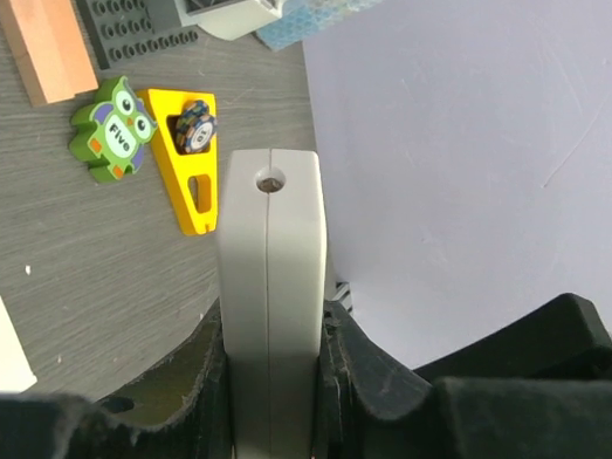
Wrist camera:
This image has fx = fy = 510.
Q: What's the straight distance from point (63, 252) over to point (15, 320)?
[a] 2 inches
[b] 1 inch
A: [a] 2 inches
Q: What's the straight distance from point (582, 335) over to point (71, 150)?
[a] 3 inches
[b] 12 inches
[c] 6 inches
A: [b] 12 inches
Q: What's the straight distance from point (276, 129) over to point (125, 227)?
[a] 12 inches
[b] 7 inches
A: [a] 12 inches
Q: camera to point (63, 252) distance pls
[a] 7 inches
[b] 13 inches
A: [b] 13 inches
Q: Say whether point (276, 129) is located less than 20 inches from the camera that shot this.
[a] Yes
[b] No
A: [b] No
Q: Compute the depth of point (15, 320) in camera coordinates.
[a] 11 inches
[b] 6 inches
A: [a] 11 inches
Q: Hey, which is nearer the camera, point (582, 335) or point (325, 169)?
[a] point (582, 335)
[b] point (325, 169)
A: [a] point (582, 335)
